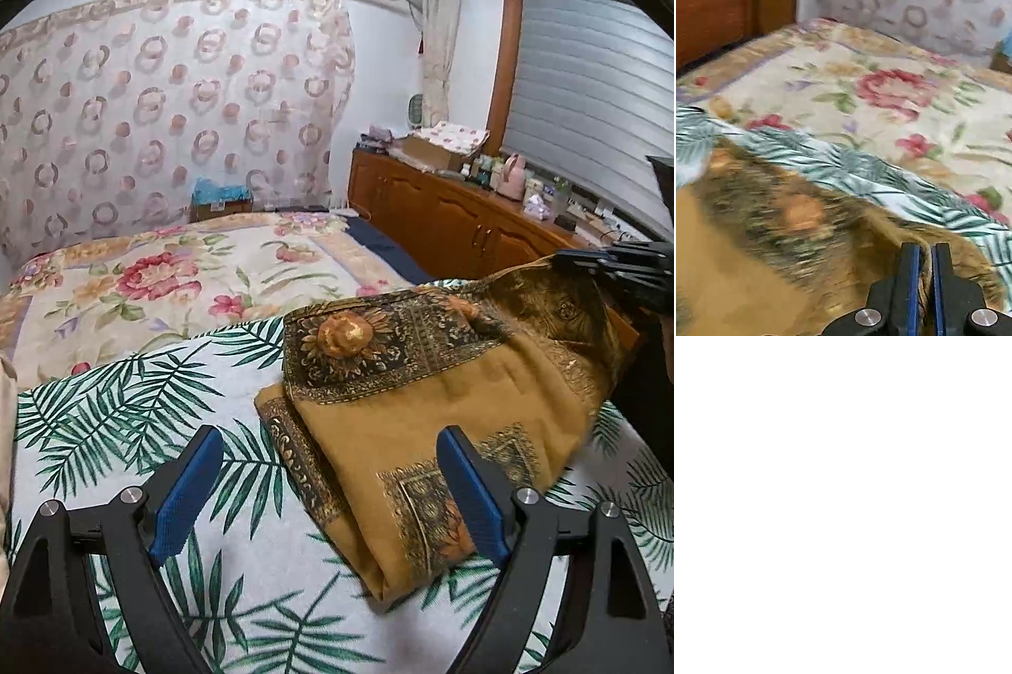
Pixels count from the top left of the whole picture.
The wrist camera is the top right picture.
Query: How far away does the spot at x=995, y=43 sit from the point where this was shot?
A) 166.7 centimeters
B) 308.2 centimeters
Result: A) 166.7 centimeters
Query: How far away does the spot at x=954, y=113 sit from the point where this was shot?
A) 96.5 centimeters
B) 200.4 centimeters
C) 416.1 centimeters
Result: A) 96.5 centimeters
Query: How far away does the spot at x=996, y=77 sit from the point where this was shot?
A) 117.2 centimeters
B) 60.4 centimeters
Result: A) 117.2 centimeters
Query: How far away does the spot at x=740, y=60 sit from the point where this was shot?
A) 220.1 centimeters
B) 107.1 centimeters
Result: B) 107.1 centimeters
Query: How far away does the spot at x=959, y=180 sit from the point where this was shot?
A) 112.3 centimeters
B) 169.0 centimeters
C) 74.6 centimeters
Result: C) 74.6 centimeters
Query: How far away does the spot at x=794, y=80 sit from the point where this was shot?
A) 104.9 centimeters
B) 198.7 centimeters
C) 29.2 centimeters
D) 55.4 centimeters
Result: A) 104.9 centimeters
